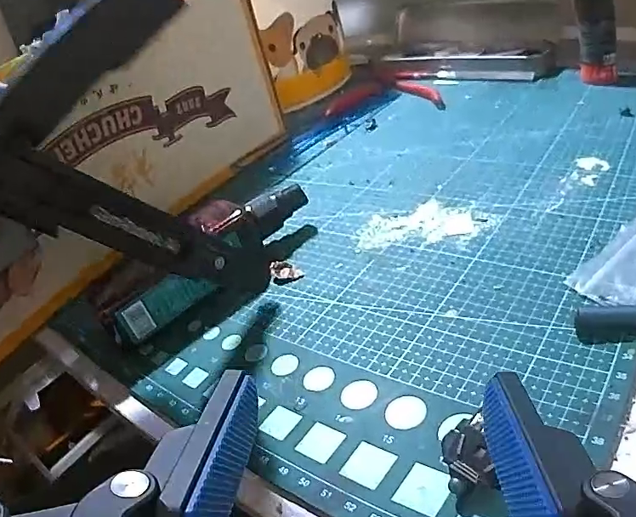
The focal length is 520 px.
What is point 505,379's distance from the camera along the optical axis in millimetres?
110

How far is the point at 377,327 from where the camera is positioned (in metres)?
0.222

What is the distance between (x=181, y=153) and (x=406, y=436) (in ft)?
0.889

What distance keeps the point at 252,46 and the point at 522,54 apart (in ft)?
0.830

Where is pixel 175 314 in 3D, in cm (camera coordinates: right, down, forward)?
(-7.4, 2.9, 26.4)

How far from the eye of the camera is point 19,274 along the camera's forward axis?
0.606 ft

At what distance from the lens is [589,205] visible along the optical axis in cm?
24.7

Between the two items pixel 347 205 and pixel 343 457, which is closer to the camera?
pixel 343 457

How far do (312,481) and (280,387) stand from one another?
5.0 centimetres

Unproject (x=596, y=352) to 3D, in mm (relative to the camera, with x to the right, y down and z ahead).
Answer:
(102, 35, 173)

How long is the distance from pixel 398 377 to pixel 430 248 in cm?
8.5

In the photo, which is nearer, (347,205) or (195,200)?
(347,205)

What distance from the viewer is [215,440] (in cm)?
9.6

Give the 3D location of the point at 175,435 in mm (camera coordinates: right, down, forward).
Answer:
(-28, 35, 97)

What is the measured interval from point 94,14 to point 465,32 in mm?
456

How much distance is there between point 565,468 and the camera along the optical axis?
80mm

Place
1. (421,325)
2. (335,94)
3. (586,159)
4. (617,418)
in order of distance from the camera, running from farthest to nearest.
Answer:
(335,94) > (586,159) > (421,325) > (617,418)

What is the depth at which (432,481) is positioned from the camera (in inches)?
6.08

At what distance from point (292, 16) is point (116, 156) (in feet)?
0.729

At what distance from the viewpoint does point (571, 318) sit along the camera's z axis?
19.2 cm

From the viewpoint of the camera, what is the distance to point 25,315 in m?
0.294

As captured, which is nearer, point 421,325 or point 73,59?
point 73,59

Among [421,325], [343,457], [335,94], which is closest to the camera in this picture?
[343,457]
